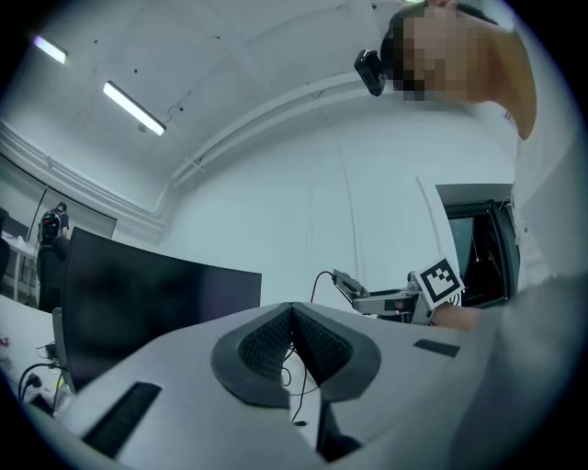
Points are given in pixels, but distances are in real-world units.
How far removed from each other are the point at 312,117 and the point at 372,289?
6.522 ft

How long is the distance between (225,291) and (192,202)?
8.064 feet

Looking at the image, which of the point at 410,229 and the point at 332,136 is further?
the point at 332,136

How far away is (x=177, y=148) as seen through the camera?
6.217 feet

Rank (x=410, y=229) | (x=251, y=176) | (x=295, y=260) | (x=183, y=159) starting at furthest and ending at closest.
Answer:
(x=183, y=159) > (x=251, y=176) > (x=295, y=260) > (x=410, y=229)

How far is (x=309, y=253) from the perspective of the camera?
935 mm

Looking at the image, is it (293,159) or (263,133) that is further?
(263,133)

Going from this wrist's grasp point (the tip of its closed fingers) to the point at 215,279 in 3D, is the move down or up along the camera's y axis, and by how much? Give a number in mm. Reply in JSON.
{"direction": "down", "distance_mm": 81}

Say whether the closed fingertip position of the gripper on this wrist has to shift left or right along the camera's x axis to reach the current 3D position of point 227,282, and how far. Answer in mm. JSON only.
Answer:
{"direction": "left", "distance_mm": 221}

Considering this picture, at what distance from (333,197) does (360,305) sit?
87.9 cm

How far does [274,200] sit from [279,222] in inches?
9.83

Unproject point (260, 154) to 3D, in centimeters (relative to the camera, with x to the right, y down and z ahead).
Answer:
(-41.7, -105.5, 163.4)

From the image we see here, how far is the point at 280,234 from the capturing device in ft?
3.589

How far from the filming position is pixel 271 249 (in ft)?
3.580

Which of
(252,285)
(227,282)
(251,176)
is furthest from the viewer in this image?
(251,176)

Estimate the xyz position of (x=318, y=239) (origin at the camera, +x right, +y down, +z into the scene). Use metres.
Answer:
(0.177, 0.026, 0.937)

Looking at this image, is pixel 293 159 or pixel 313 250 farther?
pixel 293 159

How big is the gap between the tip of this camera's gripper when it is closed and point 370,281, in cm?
77.1

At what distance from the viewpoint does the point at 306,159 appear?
124.0 centimetres

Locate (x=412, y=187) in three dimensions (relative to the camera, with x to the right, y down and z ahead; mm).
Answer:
(805, -322, 736)

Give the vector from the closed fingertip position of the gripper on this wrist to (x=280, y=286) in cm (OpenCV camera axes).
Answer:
(-9.2, 31.6, 84.2)

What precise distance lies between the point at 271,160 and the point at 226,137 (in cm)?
78.2

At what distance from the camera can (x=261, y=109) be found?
115.0 cm

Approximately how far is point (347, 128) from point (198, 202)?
91.52 inches

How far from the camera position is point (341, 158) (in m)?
1.066

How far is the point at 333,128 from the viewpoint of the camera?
123.1 centimetres

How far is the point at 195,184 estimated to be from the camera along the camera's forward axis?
2385 mm
